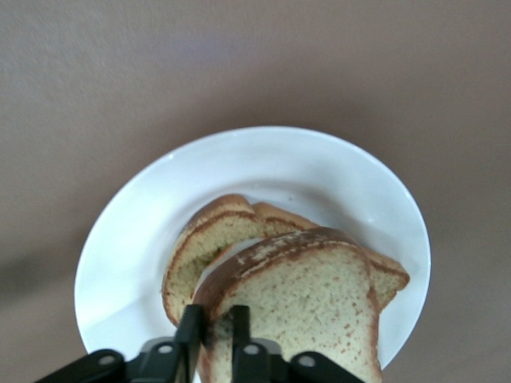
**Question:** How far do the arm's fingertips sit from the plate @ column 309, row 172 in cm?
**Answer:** My estimate: 10.0 cm.

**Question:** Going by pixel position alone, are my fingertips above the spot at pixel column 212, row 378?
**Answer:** Yes.

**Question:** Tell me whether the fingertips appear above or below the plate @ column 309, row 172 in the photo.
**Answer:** The fingertips appear below the plate @ column 309, row 172 in the photo.

